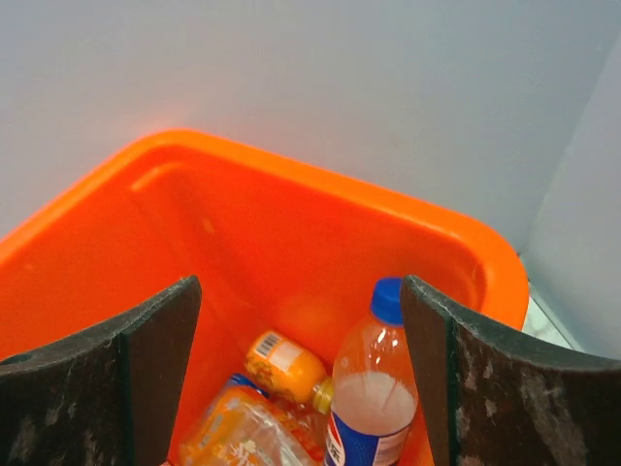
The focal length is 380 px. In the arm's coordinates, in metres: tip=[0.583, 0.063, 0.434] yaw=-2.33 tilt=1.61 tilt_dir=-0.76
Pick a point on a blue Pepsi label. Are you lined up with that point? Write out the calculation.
Blue Pepsi label: at (350, 447)
Spot straight below the gripper: (338, 402)
Gap right in the picture: about 0.005 m
Gap up in the picture: about -0.021 m
Picture right, in the arm's axes = (cos(yaw), sin(yaw)) = (cos(-2.33), sin(-2.33)) = (-0.688, -0.725)
Picture up, in the arm's axes = (-sin(yaw), cos(yaw)) = (0.725, -0.688)
Move = gap right * picture right + gap up * picture up = 0.005 * (-0.688, -0.725) + (-0.021) * (0.725, -0.688) = (-0.019, 0.011) m
Goal = tip + move = (0.583, 0.063) + (-0.019, 0.011) = (0.564, 0.074) m
Length of the move = sqrt((-0.019)^2 + 0.011^2) = 0.022 m
Lined up (within 0.02 m)? 0.022 >= 0.02, so no
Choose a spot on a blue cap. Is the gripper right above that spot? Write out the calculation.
Blue cap: at (384, 303)
Spot straight below the gripper: (338, 402)
Gap right in the picture: about 0.036 m
Gap up in the picture: about 0.037 m
Picture right, in the arm's axes = (cos(yaw), sin(yaw)) = (cos(-2.33), sin(-2.33)) = (-0.688, -0.725)
Picture up, in the arm's axes = (-sin(yaw), cos(yaw)) = (0.725, -0.688)
Move = gap right * picture right + gap up * picture up = 0.036 * (-0.688, -0.725) + 0.037 * (0.725, -0.688) = (0.002, -0.052) m
Goal = tip + move = (0.583, 0.063) + (0.002, -0.052) = (0.585, 0.011) m
Length of the move = sqrt(0.002^2 + (-0.052)^2) = 0.052 m
Lined up (within 0.02 m)? 0.052 >= 0.02, so no
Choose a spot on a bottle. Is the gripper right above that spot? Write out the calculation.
Bottle: at (283, 368)
Spot straight below the gripper: (338, 402)
Gap right in the picture: about -0.071 m
Gap up in the picture: about 0.087 m
Picture right, in the arm's axes = (cos(yaw), sin(yaw)) = (cos(-2.33), sin(-2.33)) = (-0.688, -0.725)
Picture up, in the arm's axes = (-sin(yaw), cos(yaw)) = (0.725, -0.688)
Move = gap right * picture right + gap up * picture up = -0.071 * (-0.688, -0.725) + 0.087 * (0.725, -0.688) = (0.112, -0.008) m
Goal = tip + move = (0.583, 0.063) + (0.112, -0.008) = (0.695, 0.055) m
Length of the move = sqrt(0.112^2 + (-0.008)^2) = 0.112 m
Lined up (within 0.02 m)? 0.112 >= 0.02, so no
